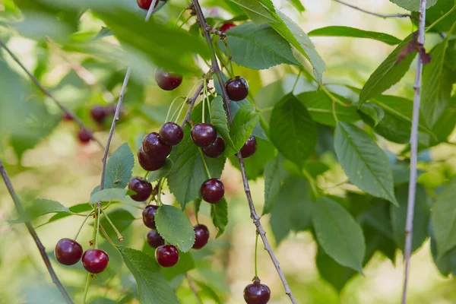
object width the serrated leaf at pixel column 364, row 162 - 3.2 cm
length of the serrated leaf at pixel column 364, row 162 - 7.4 cm
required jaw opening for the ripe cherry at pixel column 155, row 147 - 1.8 cm
